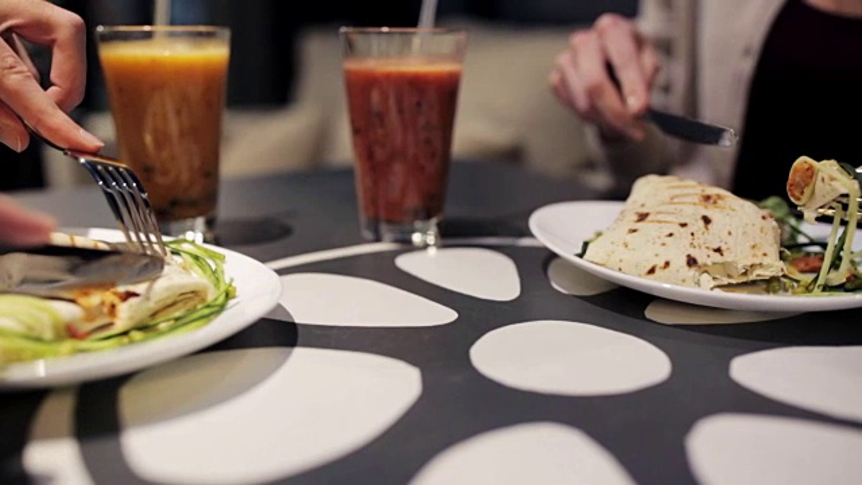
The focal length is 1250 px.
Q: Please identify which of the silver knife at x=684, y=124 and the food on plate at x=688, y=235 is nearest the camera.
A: The food on plate.
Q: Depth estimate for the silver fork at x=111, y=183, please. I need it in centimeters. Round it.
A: 75 centimeters from the camera.
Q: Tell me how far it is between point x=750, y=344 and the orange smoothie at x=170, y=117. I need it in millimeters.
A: Estimated: 435 millimeters.
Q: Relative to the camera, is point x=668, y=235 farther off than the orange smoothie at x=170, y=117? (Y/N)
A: N
